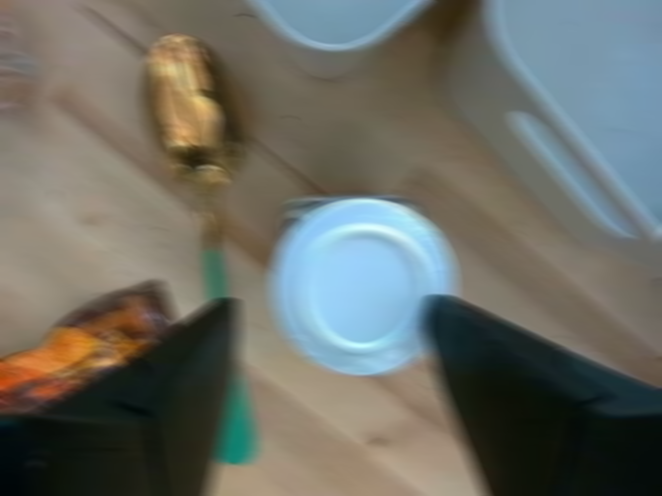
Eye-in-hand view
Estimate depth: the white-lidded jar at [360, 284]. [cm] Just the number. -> 10.9
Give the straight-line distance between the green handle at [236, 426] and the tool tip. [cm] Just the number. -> 14.5
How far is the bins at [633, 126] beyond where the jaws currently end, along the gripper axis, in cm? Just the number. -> 11.4
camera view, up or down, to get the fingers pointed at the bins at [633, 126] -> up
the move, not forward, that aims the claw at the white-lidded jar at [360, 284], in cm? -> right: 0.4 and up: 0.9
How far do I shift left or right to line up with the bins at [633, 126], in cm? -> right: 14.3
